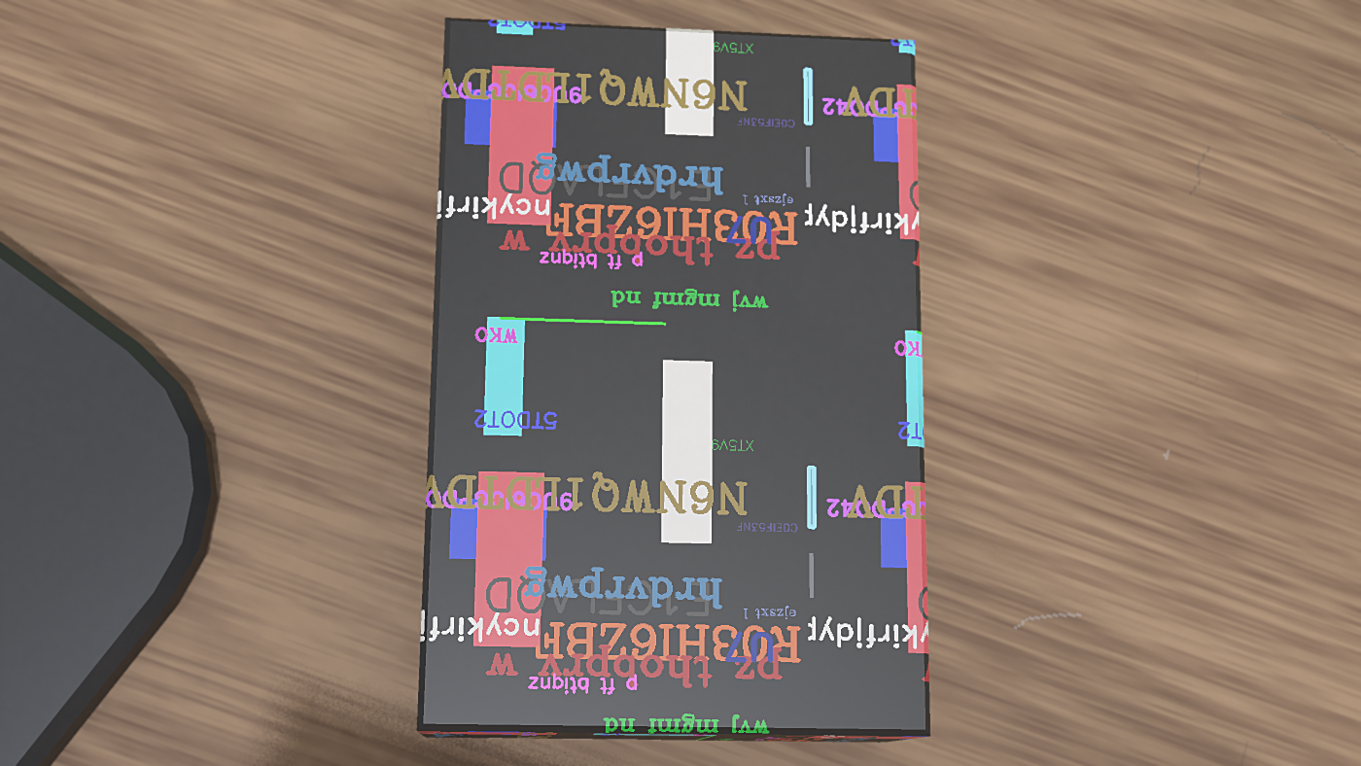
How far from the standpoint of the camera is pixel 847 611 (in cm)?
22.8

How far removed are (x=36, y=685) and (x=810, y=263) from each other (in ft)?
0.379

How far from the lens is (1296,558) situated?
0.267 meters

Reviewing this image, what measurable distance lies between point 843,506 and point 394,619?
0.218 ft

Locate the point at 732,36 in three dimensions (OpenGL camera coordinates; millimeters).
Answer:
(7, 47, -244)

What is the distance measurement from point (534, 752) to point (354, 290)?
0.071 metres

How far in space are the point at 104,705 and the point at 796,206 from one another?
0.116m

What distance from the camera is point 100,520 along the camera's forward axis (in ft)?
0.791

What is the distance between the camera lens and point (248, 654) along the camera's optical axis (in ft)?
0.816

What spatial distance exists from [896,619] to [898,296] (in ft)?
0.140

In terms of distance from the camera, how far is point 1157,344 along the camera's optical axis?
27.2cm

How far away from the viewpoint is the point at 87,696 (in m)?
0.237

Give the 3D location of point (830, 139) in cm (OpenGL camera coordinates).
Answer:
(2.0, 3.3, -24.3)

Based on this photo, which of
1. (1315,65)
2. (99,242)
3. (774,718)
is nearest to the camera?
(774,718)

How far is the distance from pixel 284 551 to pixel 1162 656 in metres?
0.127

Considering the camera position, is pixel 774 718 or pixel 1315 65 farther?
pixel 1315 65

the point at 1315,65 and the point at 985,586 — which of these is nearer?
the point at 985,586

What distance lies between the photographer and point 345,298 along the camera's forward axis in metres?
0.261

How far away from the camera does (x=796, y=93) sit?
243mm

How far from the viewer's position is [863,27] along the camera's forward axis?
0.279 metres

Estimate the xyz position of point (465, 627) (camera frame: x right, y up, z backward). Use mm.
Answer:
(-27, -30, -223)

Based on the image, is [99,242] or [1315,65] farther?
[1315,65]

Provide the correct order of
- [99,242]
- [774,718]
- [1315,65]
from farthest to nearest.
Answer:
[1315,65]
[99,242]
[774,718]
